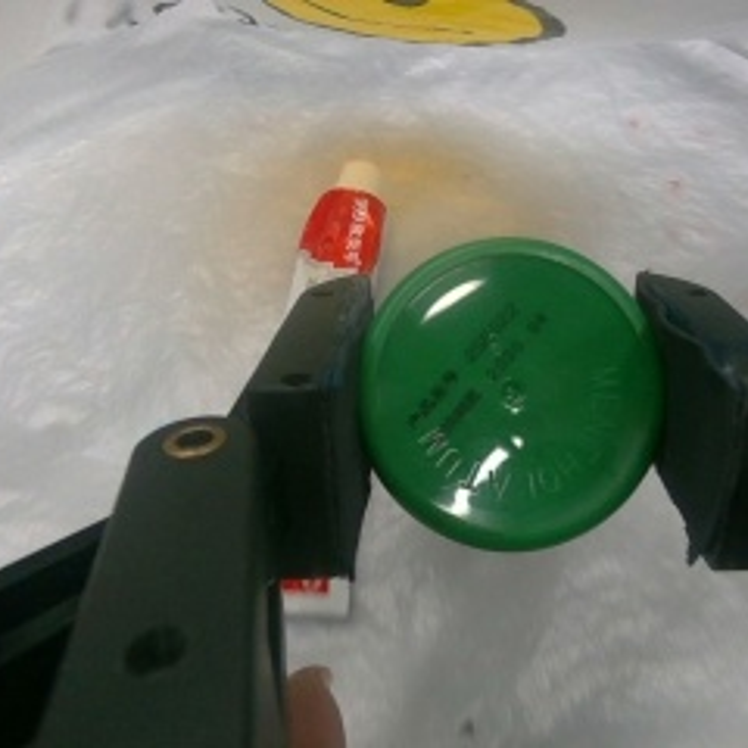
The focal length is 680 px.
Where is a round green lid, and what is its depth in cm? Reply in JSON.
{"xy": [512, 388], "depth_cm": 8.2}
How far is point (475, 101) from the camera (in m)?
0.257
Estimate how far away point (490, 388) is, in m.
0.082
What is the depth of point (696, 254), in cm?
21.1
